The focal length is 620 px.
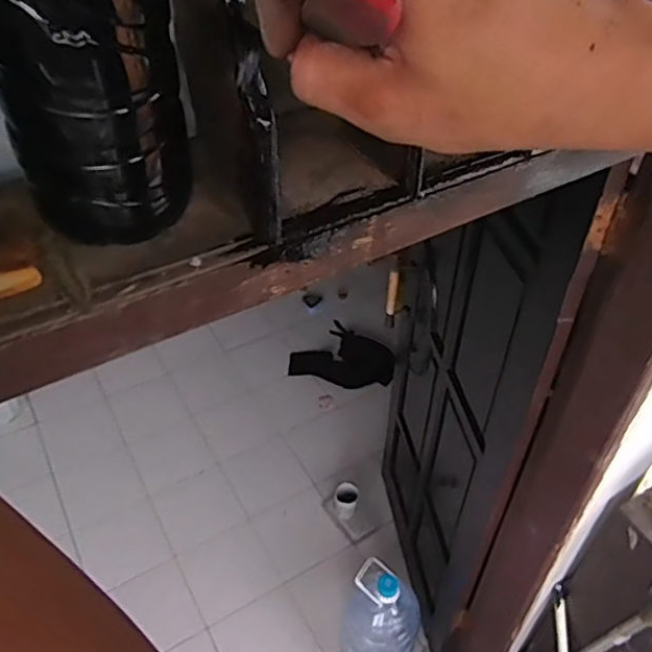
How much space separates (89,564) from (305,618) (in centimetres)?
75.9

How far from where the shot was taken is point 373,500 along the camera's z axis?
2.521 metres

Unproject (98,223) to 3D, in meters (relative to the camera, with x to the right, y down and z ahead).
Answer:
(-0.118, -0.054, 0.325)

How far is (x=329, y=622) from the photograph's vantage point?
7.151 feet

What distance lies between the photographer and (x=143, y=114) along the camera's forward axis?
0.302 m

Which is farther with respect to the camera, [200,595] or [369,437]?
[369,437]

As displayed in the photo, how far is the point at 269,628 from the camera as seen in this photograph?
2.162m

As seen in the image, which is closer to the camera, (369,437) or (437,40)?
(437,40)

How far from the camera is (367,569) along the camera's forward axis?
6.152 feet

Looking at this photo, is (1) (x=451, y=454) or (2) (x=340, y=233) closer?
(2) (x=340, y=233)

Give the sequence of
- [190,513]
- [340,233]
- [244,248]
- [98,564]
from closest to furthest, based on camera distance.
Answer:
[244,248] → [340,233] → [98,564] → [190,513]

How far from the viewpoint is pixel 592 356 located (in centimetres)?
108.6

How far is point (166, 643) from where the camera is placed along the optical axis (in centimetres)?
203.4

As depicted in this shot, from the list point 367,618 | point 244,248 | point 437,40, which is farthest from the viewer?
point 367,618

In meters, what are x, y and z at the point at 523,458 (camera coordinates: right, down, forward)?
(0.407, 0.272, 1.270)

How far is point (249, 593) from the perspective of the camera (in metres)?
2.306

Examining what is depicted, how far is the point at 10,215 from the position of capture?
325 millimetres

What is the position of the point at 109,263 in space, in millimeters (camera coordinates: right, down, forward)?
(-113, -33, 326)

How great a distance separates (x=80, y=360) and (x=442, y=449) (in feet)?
6.801

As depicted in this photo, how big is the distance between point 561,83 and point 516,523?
4.468 feet

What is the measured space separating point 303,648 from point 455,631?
573 mm

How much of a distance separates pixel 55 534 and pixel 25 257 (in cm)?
220.3

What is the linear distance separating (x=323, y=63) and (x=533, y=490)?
1263 mm
